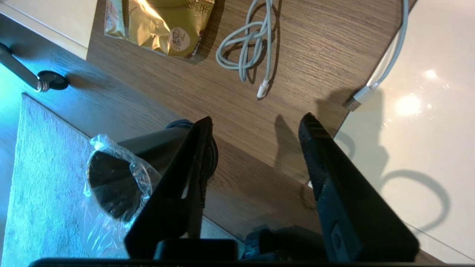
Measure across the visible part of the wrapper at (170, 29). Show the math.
Real span ≈ 12.1 cm
Edge pixels: (104, 29), (207, 29)
Span in pixels = 207 - 104 = 103 px
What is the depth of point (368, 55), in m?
0.241
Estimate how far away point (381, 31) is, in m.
0.234
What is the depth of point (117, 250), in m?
0.542
